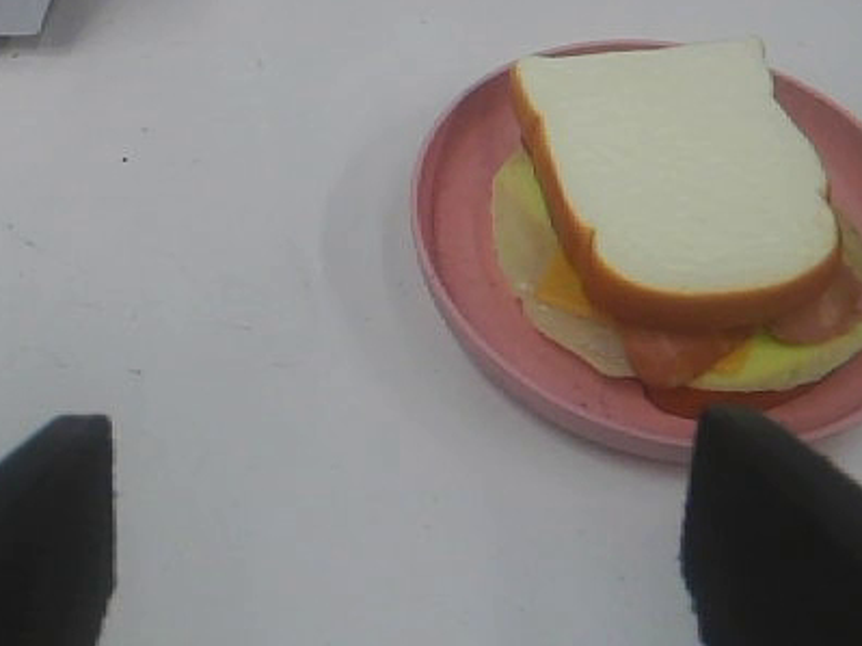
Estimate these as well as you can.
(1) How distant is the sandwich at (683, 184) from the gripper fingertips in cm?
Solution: about 31 cm
